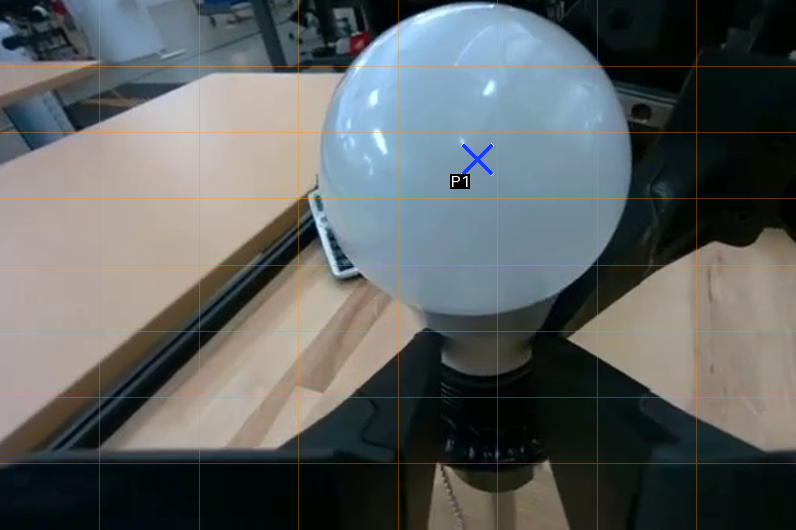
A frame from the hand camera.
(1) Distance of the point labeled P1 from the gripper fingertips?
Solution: 5.1 cm
